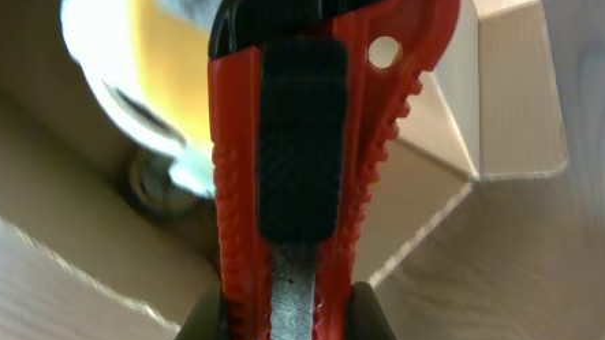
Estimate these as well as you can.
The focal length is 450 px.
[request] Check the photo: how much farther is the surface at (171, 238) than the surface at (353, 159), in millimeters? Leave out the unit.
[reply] 173
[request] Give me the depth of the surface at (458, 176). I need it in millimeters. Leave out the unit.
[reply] 220
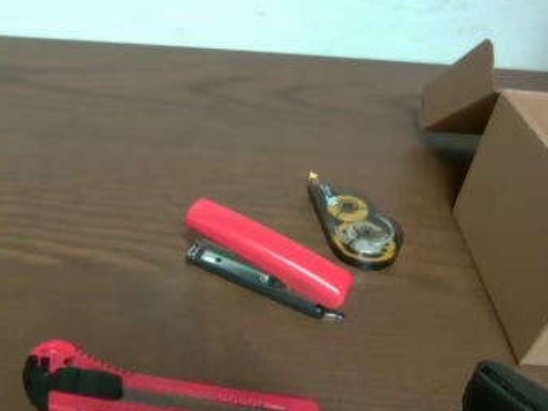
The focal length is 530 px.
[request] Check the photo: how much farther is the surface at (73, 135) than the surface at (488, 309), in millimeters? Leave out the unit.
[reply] 94
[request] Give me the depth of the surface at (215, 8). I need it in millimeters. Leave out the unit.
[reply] 564
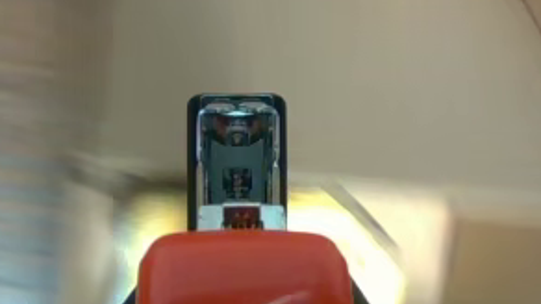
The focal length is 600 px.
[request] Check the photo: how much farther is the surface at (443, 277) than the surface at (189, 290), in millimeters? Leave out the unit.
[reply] 251
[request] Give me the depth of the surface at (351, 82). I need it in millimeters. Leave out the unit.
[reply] 209
